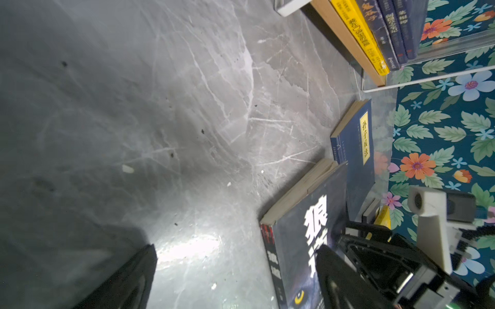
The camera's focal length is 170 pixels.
Query: Which half of the photo, left or right, would you crop off to get rid of the yellow book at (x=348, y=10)?
a) left
b) right
Result: b
Query: Relative to the yellow book, does the gripper go away from or toward it when sliding slightly left in the camera's view?
a) toward
b) away from
Result: b
